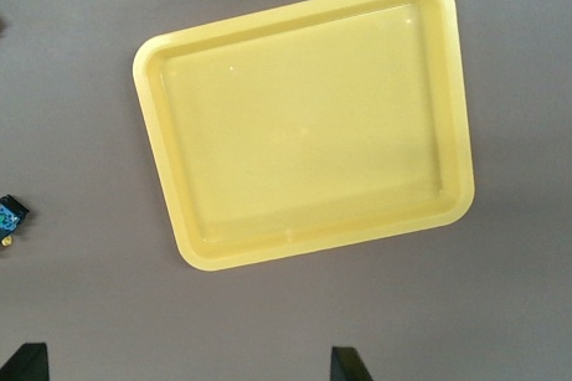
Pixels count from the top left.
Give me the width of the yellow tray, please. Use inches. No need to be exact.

13 inches

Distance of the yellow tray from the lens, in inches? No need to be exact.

21 inches

